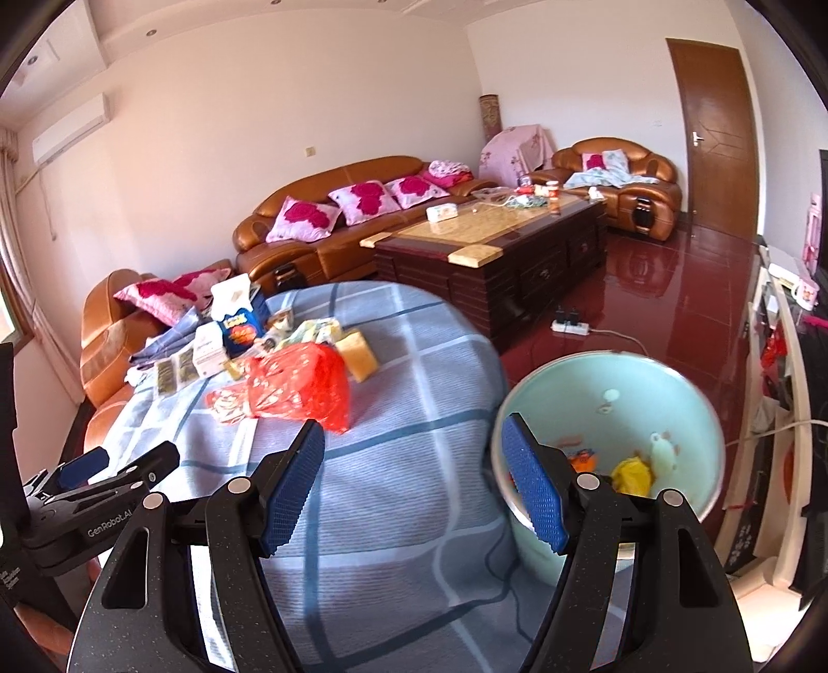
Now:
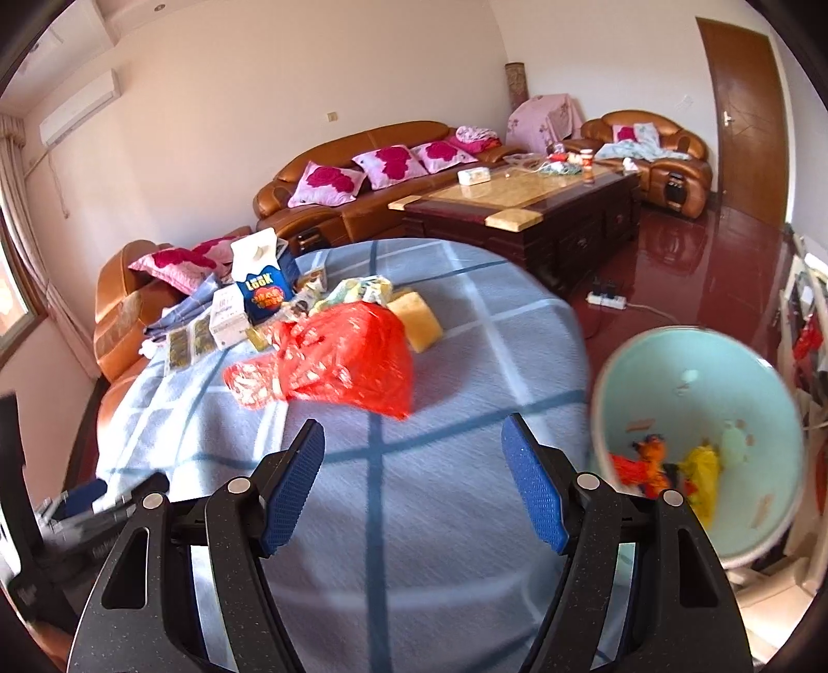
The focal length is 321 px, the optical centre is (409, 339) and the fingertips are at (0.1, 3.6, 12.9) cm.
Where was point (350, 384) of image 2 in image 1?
[300, 406]
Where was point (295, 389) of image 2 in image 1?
[260, 409]
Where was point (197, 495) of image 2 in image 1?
[194, 496]
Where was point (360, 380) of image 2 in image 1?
[308, 402]
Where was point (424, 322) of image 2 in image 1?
[363, 358]
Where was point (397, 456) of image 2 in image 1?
[334, 460]
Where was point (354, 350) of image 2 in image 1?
[304, 379]
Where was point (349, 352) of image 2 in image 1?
[300, 381]
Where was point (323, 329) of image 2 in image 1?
[282, 363]
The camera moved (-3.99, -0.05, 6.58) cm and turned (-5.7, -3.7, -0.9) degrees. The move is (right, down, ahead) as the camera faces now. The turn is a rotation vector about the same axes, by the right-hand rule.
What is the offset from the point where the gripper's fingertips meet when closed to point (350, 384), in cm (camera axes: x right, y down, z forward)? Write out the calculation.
Same point in image 1: (300, 406)
Lens distortion: too large to triangulate
Estimated depth ≈ 21.4 cm
Right of the camera = (x − centre x) × depth ÷ focal length = (350 − 409) × 21.4 ÷ 321 = -3.9 cm
Down from the camera = (y − centre y) × depth ÷ focal length = (384 − 339) × 21.4 ÷ 321 = 3.0 cm
From the fingertips = (right, down, depth) − fingertips = (-3.9, 3.0, 21.4) − (0.1, 3.6, 12.9) = (-4.0, -0.6, 8.5) cm
Is that point where the fingertips would close? no
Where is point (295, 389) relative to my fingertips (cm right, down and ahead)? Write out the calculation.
Same point in image 1: (260, 409)
Lens distortion: too large to triangulate
Estimated depth ≈ 22.4 cm
Right of the camera ≈ -8.4 cm
Down from the camera ≈ 3.7 cm
From the fingertips = (right, down, depth) − fingertips = (-8.4, 3.7, 22.4) − (0.1, 3.6, 12.9) = (-8.5, 0.1, 9.5) cm
Is that point where the fingertips would close? no
